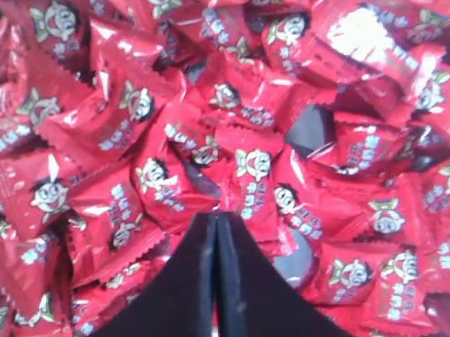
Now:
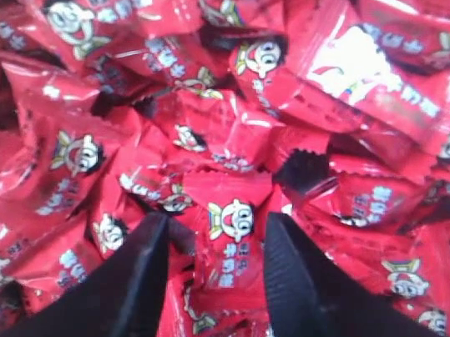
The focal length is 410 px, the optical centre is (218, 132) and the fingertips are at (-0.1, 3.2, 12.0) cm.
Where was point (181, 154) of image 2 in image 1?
[215, 111]
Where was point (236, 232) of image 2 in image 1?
[257, 173]
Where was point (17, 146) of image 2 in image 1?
[86, 93]
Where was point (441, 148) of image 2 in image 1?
[418, 100]
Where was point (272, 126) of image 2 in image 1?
[293, 84]
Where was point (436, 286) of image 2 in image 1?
[409, 222]
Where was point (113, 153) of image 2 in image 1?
[162, 107]
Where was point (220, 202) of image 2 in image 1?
[245, 149]
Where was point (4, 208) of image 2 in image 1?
[73, 142]
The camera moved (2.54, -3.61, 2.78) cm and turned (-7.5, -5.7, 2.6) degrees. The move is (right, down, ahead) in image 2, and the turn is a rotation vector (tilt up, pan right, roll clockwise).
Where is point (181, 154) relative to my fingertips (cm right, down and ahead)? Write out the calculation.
Same point in image 1: (215, 111)
Lens distortion: small
Without the rotation = (215, 111) rotated by (7.5, 5.7, -2.6) degrees = (254, 56)
Parallax in y = 56 - 154 = -98 px
Pixels from centre = 56 - 132 = -76 px
Depth = (focal length * move down - pixels from centre * move ahead) / parallax = (410 * (-3.61) - (-76) * 2.78) / (-98) = (-1480.1 - (-211.28)) / (-98) = -1268.82 / (-98) = 12.9 cm
Right of the camera = (x - centre x) * depth / focal length = (181 - 218) * 12.9 / 410 = -1.2 cm
Down from the camera = (y - centre y) * depth / focal length = (154 - 132) * 12.9 / 410 = 0.7 cm
From the fingertips = (right, down, depth) - fingertips = (-1.2, 0.7, 12.9) - (-0.1, 3.2, 12.0) = (-1.1, -2.5, 0.9) cm
If I closed now, would that point be between the fingertips? no
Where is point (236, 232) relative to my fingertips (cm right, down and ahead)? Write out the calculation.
Same point in image 1: (257, 173)
Lens distortion: small
Without the rotation = (257, 173) rotated by (7.5, 5.7, -2.6) degrees = (299, 117)
Parallax in y = 117 - 232 = -115 px
Pixels from centre = 117 - 132 = -15 px
Depth = (focal length * move down - pixels from centre * move ahead) / parallax = (410 * (-3.61) - (-15) * 2.78) / (-115) = (-1480.1 - (-41.7)) / (-115) = -1438.4 / (-115) = 12.5 cm
Right of the camera = (x - centre x) * depth / focal length = (236 - 218) * 12.5 / 410 = 0.5 cm
Down from the camera = (y - centre y) * depth / focal length = (232 - 132) * 12.5 / 410 = 3.0 cm
From the fingertips = (right, down, depth) - fingertips = (0.5, 3.0, 12.5) - (-0.1, 3.2, 12.0) = (0.6, -0.2, 0.5) cm
If I closed now, would that point be between the fingertips? yes
